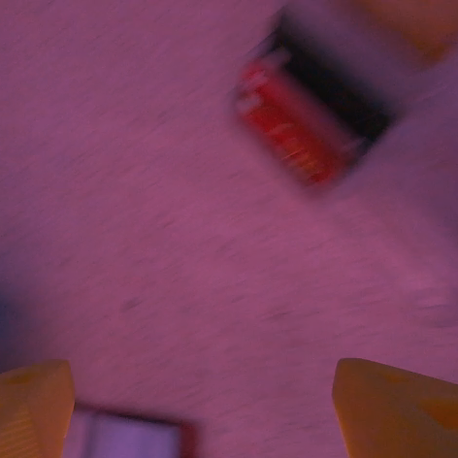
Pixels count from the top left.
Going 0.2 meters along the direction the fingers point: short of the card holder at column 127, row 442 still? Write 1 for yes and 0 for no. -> 0
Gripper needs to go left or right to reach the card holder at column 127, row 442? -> left
